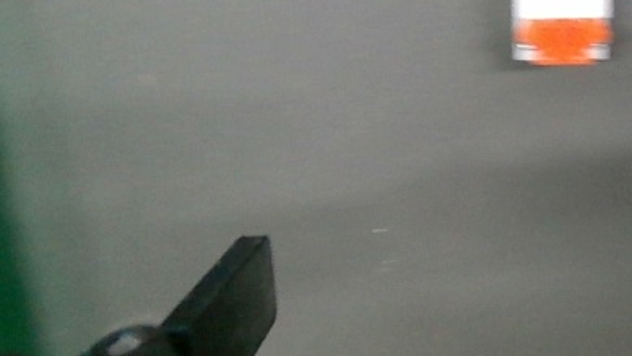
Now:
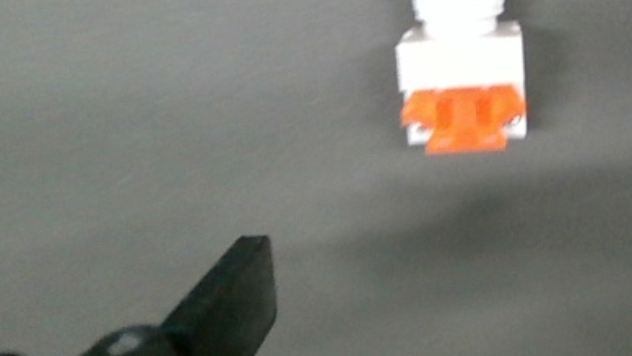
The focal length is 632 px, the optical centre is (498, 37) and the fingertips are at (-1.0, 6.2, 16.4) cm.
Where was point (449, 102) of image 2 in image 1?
[549, 29]
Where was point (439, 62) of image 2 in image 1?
[548, 0]
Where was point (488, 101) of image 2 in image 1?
[579, 30]
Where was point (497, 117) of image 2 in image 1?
[586, 43]
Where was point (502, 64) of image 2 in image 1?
[594, 3]
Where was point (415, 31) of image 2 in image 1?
out of view
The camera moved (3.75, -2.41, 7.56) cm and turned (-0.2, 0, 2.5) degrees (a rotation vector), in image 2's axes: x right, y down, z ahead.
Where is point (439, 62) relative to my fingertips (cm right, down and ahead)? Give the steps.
Same point in image 1: (548, 0)
Lens distortion: small
Corrected for the turn = (548, 0) rotated by (0.2, 0, -2.5) degrees = (546, -4)
Disparity in x = 546 − 439 = 107 px
Pixels from centre = 546 − 498 = 48 px
Depth = (focal length × move right − pixels from centre × move ahead) / disparity = (632 × 3.75 − 48 × 7.56) / 107 = (2370 − 362.88) / 107 = 2007.12 / 107 = 18.8 cm
Right of the camera = (x − centre x) × depth / focal length = (439 − 498) × 18.8 / 632 = -1.8 cm
Down from the camera = (y − centre y) × depth / focal length = (62 − 37) × 18.8 / 632 = 0.7 cm
From the fingertips = (right, down, depth) − fingertips = (-1.8, 0.7, 18.8) − (-1.0, 6.2, 16.4) = (-0.8, -5.5, 2.4) cm
Would closing now pinch that exact spot? no
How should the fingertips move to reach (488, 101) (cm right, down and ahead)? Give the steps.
Same point in image 1: (579, 30)
Lens distortion: small
Corrected for the turn = (579, 30) rotated by (0.2, 0, -2.5) degrees = (579, 24)
Disparity in x = 579 − 488 = 91 px
Pixels from centre = 579 − 498 = 81 px
Depth = (focal length × move right − pixels from centre × move ahead) / disparity = (632 × 3.75 − 81 × 7.56) / 91 = (2370 − 612.36) / 91 = 1757.64 / 91 = 19.3 cm
Right of the camera = (x − centre x) × depth / focal length = (488 − 498) × 19.3 / 632 = -0.3 cm
Down from the camera = (y − centre y) × depth / focal length = (101 − 37) × 19.3 / 632 = 2.0 cm
From the fingertips = (right, down, depth) − fingertips = (-0.3, 2.0, 19.3) − (-1.0, 6.2, 16.4) = (0.7, -4.2, 2.9) cm
Would closing now pinch that exact spot? no
